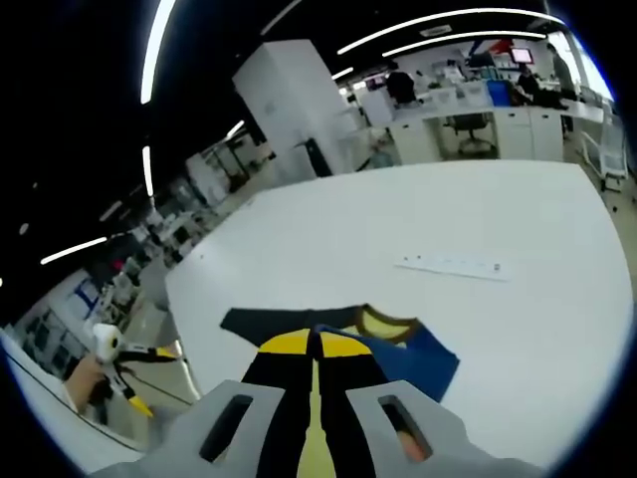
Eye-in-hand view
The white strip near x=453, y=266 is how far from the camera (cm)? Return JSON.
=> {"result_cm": 39.4}
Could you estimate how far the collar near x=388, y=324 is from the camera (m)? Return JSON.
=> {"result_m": 0.373}
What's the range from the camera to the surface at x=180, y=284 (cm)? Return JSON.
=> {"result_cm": 112.9}
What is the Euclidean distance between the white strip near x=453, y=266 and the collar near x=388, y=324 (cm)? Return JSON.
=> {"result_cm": 19.5}
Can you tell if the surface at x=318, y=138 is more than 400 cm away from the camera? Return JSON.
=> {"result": false}
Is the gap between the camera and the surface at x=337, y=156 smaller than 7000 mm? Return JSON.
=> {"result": true}
